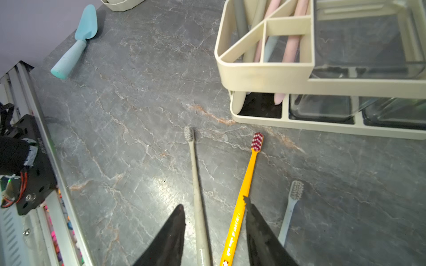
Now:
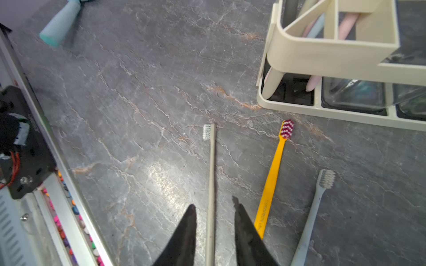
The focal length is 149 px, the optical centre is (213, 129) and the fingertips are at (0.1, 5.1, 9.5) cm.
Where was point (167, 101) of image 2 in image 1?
[152, 121]
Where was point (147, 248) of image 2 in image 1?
[128, 262]
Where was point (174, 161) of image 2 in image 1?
[155, 177]
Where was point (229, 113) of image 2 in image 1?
[206, 128]
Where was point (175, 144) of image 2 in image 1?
[157, 160]
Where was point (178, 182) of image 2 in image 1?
[159, 197]
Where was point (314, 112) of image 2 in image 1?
[283, 124]
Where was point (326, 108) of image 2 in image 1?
[293, 119]
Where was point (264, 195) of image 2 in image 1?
[237, 209]
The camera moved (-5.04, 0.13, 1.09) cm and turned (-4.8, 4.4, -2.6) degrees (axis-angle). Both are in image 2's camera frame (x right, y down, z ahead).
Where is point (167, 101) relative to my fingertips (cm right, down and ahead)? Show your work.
Match in image 1: (152, 121)
Lens distortion: small
Corrected for the turn = (152, 121) rotated by (4.8, -4.4, 2.6) degrees = (138, 105)
Parallax in x = 138 - 167 = -29 px
Pixels from centre = 138 - 213 = -75 px
Depth = (focal length · move right - pixels from centre · move ahead) / parallax = (149 · (-5.04) - (-75) · 1.09) / (-29) = (-750.96 - (-81.75)) / (-29) = -669.21 / (-29) = 23.1 cm
Right of the camera ≈ -7.2 cm
Down from the camera ≈ -4.0 cm
Offset = (right, down, depth) - fingertips = (-7.2, -4.0, 23.1) - (0.1, 5.1, 9.5) = (-7.3, -9.1, 13.6) cm
Between the fingers? no
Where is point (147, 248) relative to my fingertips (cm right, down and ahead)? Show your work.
Match in image 1: (128, 262)
Lens distortion: small
Corrected for the turn = (128, 262) rotated by (4.8, -4.4, 2.6) degrees = (113, 243)
Parallax in x = 113 - 147 = -34 px
Pixels from centre = 113 - 213 = -100 px
Depth = (focal length · move right - pixels from centre · move ahead) / parallax = (149 · (-5.04) - (-100) · 1.09) / (-34) = (-750.96 - (-109)) / (-34) = -641.96 / (-34) = 18.9 cm
Right of the camera ≈ -8.4 cm
Down from the camera ≈ 14.1 cm
Offset = (right, down, depth) - fingertips = (-8.4, 14.1, 18.9) - (0.1, 5.1, 9.5) = (-8.5, 9.0, 9.4) cm
Between the fingers? no
